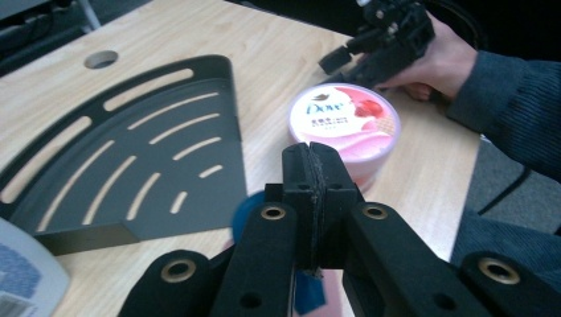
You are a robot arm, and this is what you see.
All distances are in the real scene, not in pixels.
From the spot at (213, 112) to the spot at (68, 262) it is 8.2 in.
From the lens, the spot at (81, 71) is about 16.3 in away.
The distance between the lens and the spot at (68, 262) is 9.7 in.
